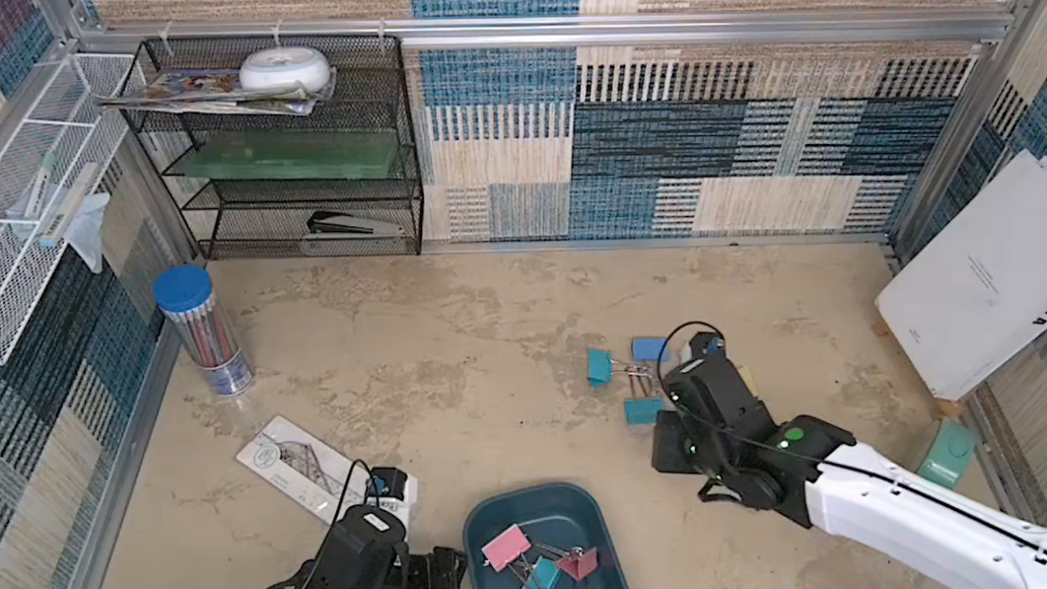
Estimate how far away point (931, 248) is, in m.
0.99
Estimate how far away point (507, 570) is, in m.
0.88
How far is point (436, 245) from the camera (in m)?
1.26
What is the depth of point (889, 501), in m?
0.54
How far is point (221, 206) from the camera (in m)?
1.17
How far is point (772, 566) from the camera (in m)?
0.90
